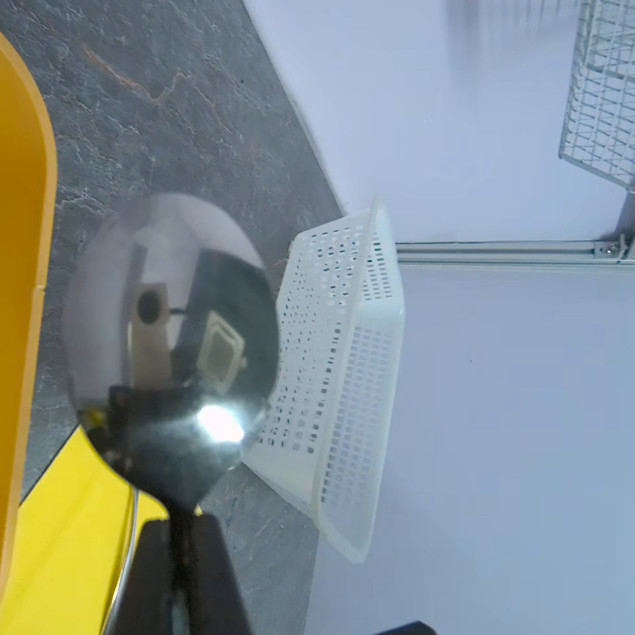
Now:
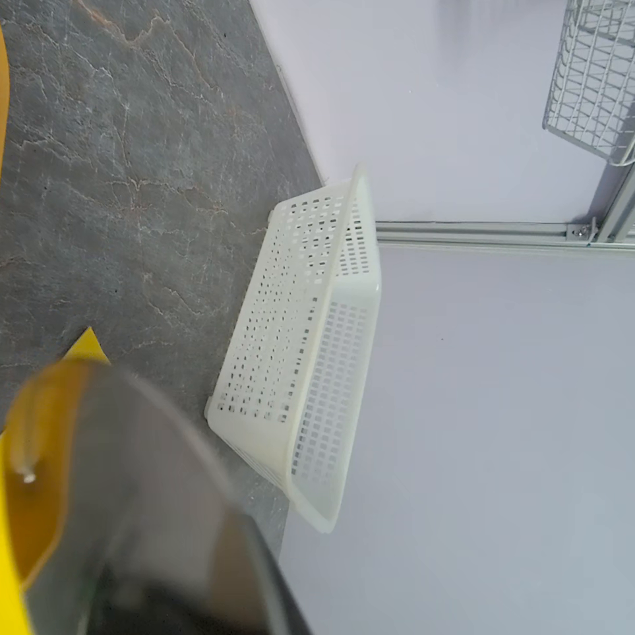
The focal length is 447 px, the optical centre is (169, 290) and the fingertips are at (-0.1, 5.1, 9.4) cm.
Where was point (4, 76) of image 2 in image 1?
[52, 161]
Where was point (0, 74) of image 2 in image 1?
[49, 160]
